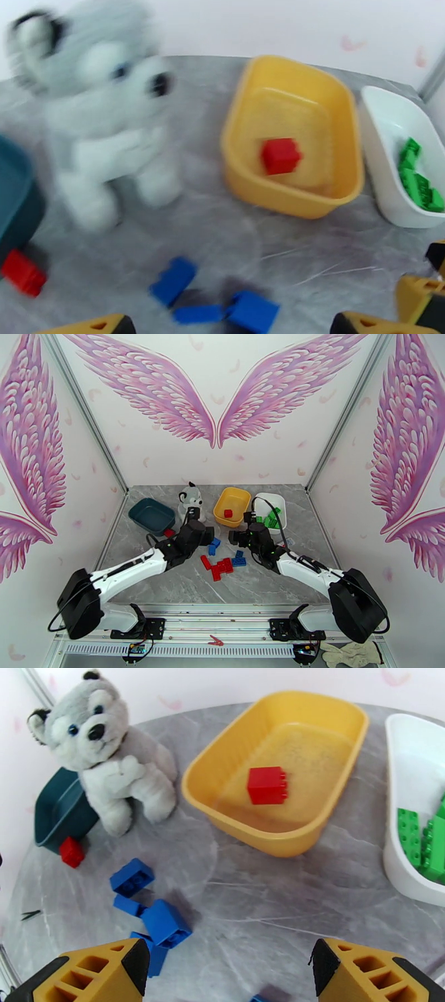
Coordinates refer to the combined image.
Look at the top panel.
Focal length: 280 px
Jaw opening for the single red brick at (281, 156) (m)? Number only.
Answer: 0.049
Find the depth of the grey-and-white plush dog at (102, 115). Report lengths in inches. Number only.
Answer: 6.5
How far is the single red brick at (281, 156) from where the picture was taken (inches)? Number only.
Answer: 13.0
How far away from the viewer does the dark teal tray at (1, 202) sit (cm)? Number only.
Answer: 26.2
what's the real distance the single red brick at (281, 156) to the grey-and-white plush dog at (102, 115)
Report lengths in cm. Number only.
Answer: 21.8
